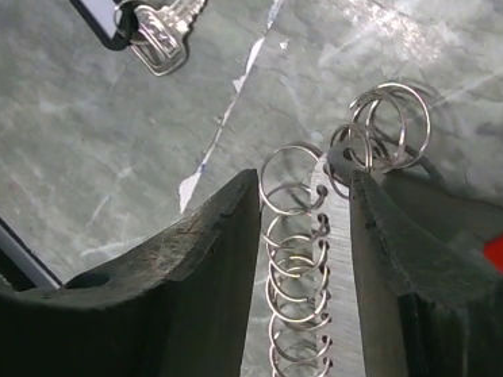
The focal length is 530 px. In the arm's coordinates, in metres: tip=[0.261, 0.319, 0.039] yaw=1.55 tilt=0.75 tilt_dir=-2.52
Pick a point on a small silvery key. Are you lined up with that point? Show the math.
Small silvery key: at (126, 18)
Where the gripper would land if it went straight down: (345, 153)
Error right in the image ≈ -0.083 m
Error up in the image ≈ 0.039 m
Image right, in the arm's axes = (cos(yaw), sin(yaw)) = (cos(1.55), sin(1.55)) = (0.021, 1.000)
Image up, in the arm's axes = (-sin(yaw), cos(yaw)) = (-1.000, 0.021)
Move = error right · image right + error up · image up = -0.083 · (0.021, 1.000) + 0.039 · (-1.000, 0.021) = (-0.041, -0.082) m
Target = tip + move = (0.261, 0.319) + (-0.041, -0.082) = (0.220, 0.237) m
Length of the move = √((-0.041)² + (-0.082)²) = 0.092 m
Lined up (within 0.02 m)? 0.092 ≥ 0.02, so no
